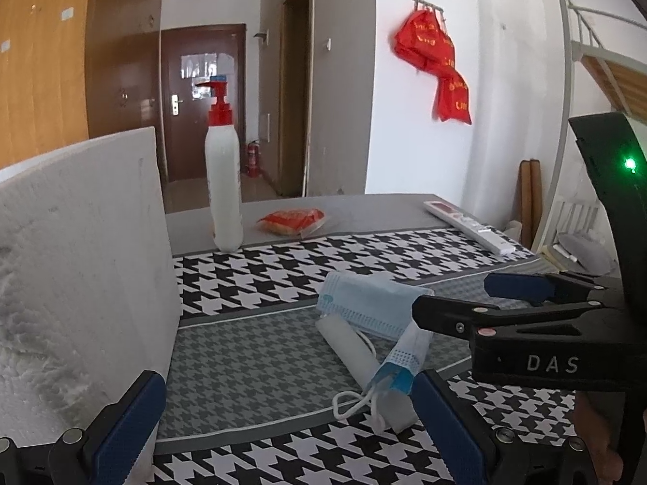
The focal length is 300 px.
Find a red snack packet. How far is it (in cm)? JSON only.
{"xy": [293, 220], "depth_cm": 37.8}
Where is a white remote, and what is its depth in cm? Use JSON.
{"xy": [470, 227], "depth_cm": 40.4}
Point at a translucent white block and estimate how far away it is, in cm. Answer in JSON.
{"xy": [351, 350], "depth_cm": 20.6}
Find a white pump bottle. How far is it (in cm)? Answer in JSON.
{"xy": [226, 191], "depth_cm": 30.9}
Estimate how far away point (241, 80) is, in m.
2.97
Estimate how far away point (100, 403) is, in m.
0.10
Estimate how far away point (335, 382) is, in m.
0.20
